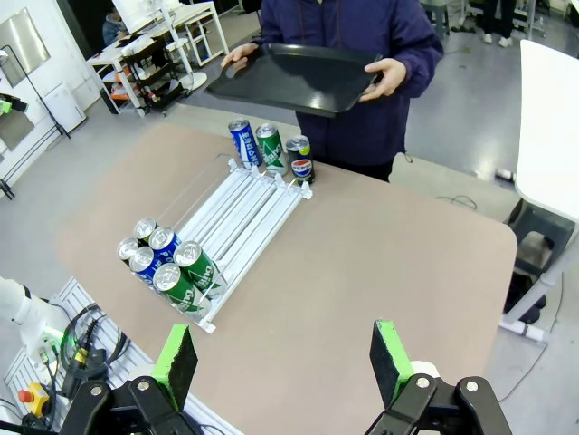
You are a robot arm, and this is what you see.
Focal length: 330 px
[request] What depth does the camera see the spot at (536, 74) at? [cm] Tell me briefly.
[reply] From the viewpoint of this photo, the spot at (536, 74) is 92.7 centimetres away.
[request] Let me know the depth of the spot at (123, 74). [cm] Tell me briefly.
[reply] Looking through the camera, the spot at (123, 74) is about 258.0 centimetres away.
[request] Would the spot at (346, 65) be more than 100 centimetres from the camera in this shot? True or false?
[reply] False.
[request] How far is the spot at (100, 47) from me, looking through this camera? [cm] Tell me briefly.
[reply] In this image, the depth of the spot at (100, 47) is roughly 323.1 centimetres.
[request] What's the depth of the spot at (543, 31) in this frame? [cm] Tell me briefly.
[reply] The depth of the spot at (543, 31) is 287.1 centimetres.
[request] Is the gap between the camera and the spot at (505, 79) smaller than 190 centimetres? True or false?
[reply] False.
